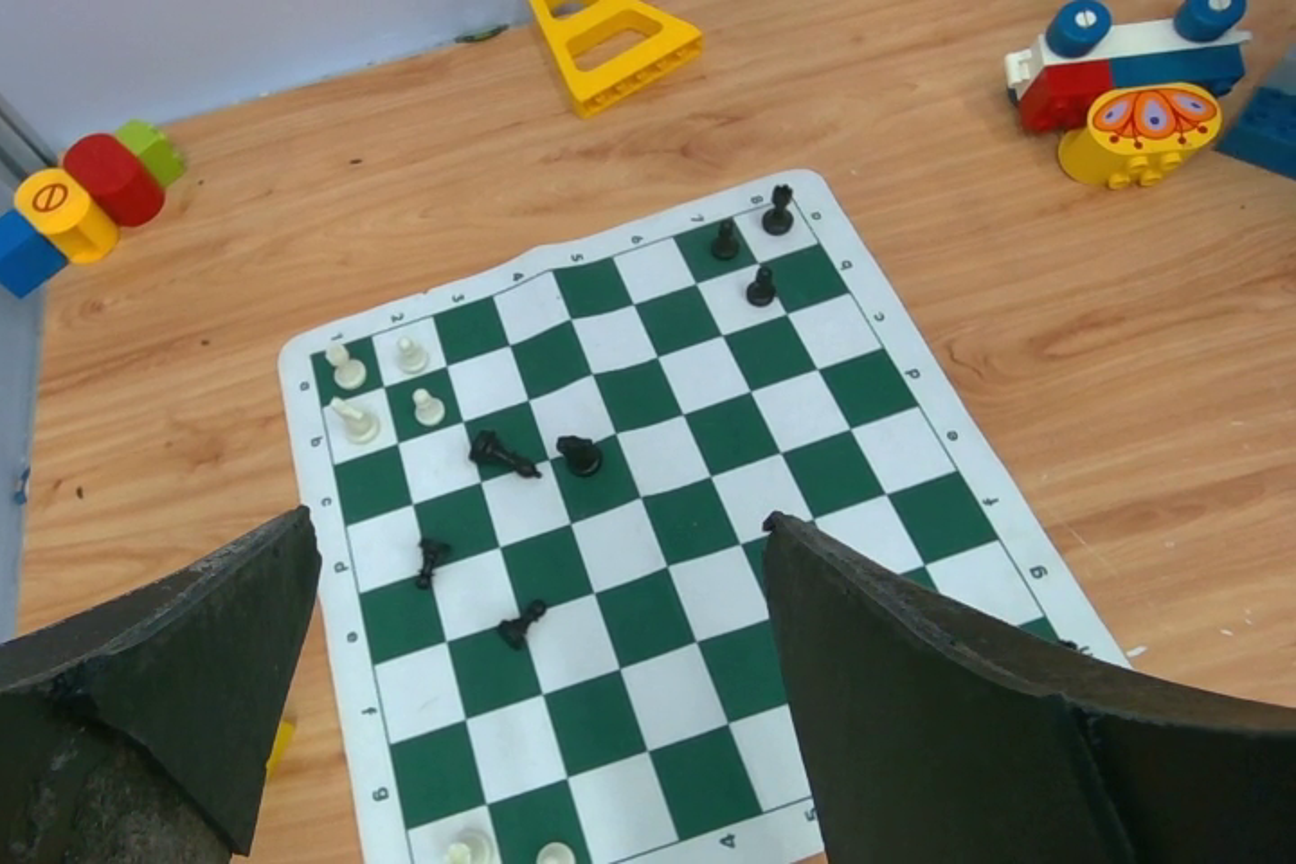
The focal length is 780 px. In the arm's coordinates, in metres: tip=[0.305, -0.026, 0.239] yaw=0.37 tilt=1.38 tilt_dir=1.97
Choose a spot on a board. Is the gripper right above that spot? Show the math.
Board: at (603, 742)
Spot straight below the gripper: (624, 711)
Offset right in the image ≈ -0.010 m
Offset up in the image ≈ -0.013 m
Image right, in the arm's axes = (cos(yaw), sin(yaw)) = (cos(0.37), sin(0.37)) = (0.932, 0.362)
Image up, in the arm's axes = (-sin(yaw), cos(yaw)) = (-0.362, 0.932)
Move = offset right * image right + offset up * image up = -0.010 * (0.932, 0.362) + (-0.013) * (-0.362, 0.932) = (-0.005, -0.016) m
Target = tip + move = (0.305, -0.026) + (-0.005, -0.016) = (0.300, -0.042) m
Length of the move = sqrt((-0.005)^2 + (-0.016)^2) = 0.017 m
Lined up (within 0.02 m)? 0.017 < 0.02, so yes
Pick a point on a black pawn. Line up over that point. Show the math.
Black pawn: at (778, 216)
Spot straight below the gripper: (624, 711)
Offset right in the image ≈ 0.100 m
Offset up in the image ≈ 0.263 m
Image right, in the arm's axes = (cos(yaw), sin(yaw)) = (cos(0.37), sin(0.37)) = (0.932, 0.362)
Image up, in the arm's axes = (-sin(yaw), cos(yaw)) = (-0.362, 0.932)
Move = offset right * image right + offset up * image up = 0.100 * (0.932, 0.362) + 0.263 * (-0.362, 0.932) = (-0.002, 0.281) m
Target = tip + move = (0.305, -0.026) + (-0.002, 0.281) = (0.303, 0.255) m
Length of the move = sqrt((-0.002)^2 + 0.281^2) = 0.281 m
Lined up before moving (within 0.02 m)? 0.281 >= 0.02, so no
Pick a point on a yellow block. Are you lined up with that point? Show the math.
Yellow block: at (1151, 126)
Spot straight below the gripper: (624, 711)
Offset right in the image ≈ 0.290 m
Offset up in the image ≈ 0.279 m
Image right, in the arm's axes = (cos(yaw), sin(yaw)) = (cos(0.37), sin(0.37)) = (0.932, 0.362)
Image up, in the arm's axes = (-sin(yaw), cos(yaw)) = (-0.362, 0.932)
Move = offset right * image right + offset up * image up = 0.290 * (0.932, 0.362) + 0.279 * (-0.362, 0.932) = (0.169, 0.365) m
Target = tip + move = (0.305, -0.026) + (0.169, 0.365) = (0.474, 0.339) m
Length of the move = sqrt(0.169^2 + 0.365^2) = 0.402 m
Lined up (within 0.02 m)? 0.402 >= 0.02, so no
